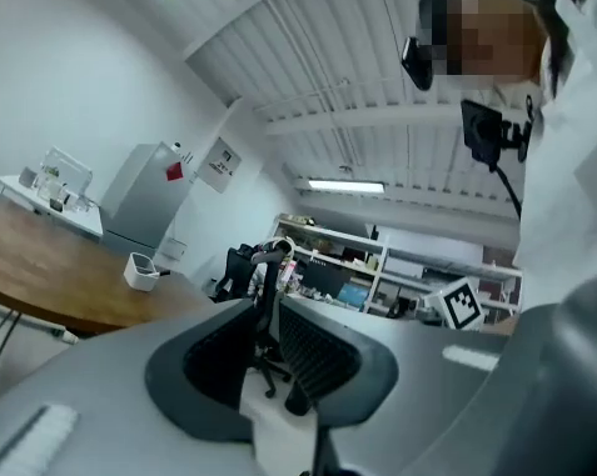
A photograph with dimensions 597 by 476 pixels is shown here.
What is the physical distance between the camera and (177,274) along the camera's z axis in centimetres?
93.1

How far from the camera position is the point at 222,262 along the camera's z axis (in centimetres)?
260.9

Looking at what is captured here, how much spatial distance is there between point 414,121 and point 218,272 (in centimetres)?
305.4

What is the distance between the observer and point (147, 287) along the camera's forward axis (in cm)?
52.2

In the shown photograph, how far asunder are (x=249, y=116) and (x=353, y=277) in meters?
2.688

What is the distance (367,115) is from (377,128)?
1.148 feet

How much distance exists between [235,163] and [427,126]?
2393 millimetres

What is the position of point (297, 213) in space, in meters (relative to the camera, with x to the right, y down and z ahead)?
(-0.020, -0.570, 4.314)

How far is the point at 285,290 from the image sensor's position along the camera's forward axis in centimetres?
244.0

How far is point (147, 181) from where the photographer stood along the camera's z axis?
1.145 metres

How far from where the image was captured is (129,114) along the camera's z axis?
1.160 metres

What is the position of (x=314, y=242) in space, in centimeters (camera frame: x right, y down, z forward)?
(29.7, 9.3, 347.7)

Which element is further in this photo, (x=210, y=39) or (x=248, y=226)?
(x=248, y=226)

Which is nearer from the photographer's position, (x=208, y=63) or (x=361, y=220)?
(x=208, y=63)

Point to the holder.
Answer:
[143,270]

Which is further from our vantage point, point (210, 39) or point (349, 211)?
point (349, 211)

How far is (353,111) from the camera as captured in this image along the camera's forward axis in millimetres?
1859

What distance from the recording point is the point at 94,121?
0.903 metres
